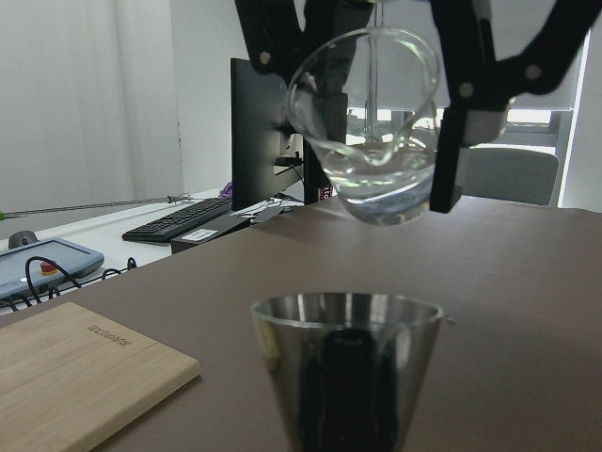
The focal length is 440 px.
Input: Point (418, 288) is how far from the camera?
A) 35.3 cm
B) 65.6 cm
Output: B
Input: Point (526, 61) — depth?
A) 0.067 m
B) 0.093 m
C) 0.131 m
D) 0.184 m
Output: C
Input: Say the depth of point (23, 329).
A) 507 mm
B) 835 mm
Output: A
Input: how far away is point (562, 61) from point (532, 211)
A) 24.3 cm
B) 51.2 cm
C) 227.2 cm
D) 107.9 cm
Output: D
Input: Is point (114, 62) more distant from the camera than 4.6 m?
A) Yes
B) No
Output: B
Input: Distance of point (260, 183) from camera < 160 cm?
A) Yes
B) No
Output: A
